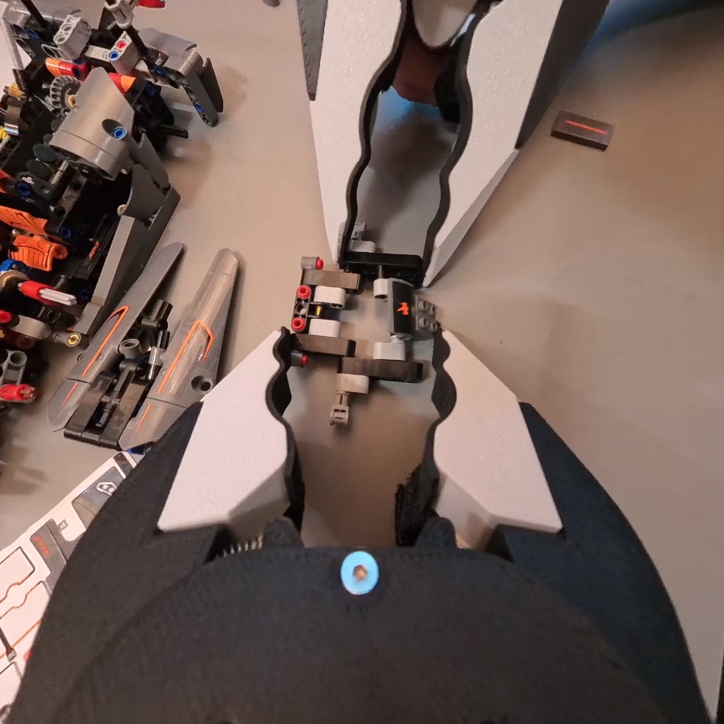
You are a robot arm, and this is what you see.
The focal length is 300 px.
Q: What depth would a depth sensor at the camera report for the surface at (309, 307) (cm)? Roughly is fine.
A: 15
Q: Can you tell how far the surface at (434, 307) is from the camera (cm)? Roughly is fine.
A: 14
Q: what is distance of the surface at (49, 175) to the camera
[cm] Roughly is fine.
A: 15
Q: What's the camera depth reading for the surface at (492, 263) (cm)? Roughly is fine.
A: 17
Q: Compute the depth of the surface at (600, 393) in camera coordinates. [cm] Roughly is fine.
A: 15
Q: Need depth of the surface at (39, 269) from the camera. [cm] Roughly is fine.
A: 16
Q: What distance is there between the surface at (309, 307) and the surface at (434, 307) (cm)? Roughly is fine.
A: 6
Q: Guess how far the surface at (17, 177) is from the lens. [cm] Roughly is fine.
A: 14
